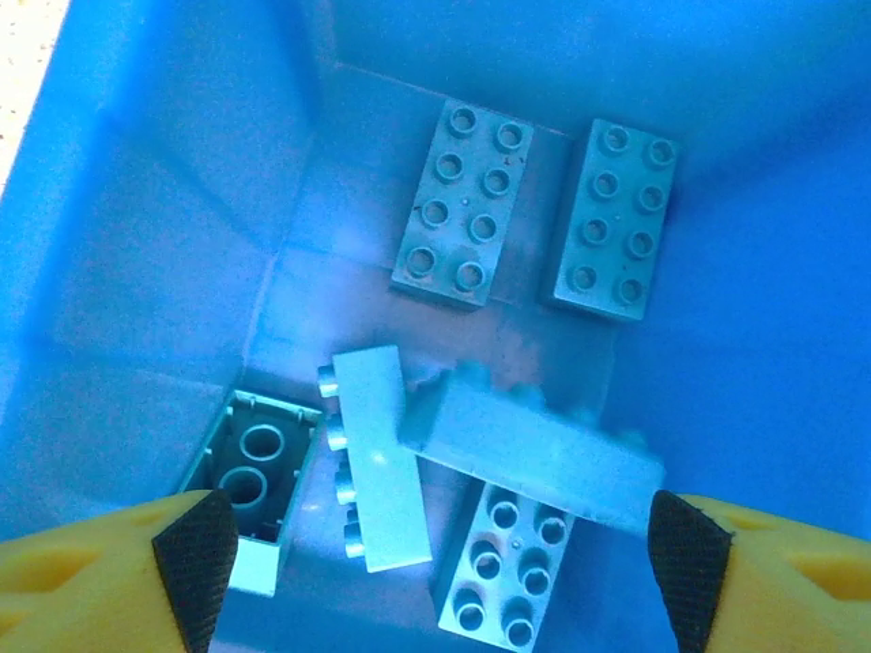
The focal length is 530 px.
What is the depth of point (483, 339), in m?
0.189
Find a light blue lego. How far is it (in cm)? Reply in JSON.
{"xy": [477, 159], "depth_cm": 17.4}
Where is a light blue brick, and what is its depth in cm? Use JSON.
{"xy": [497, 438], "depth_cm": 13.4}
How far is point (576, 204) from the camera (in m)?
0.176
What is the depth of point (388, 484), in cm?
15.2
